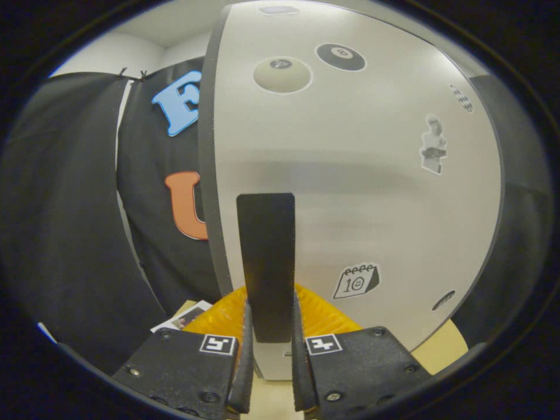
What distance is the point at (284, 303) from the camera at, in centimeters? 11.4
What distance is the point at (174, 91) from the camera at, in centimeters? 56.2
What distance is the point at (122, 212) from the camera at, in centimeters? 68.8
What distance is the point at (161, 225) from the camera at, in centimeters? 68.0
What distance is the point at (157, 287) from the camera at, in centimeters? 73.4
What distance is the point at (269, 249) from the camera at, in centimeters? 10.8
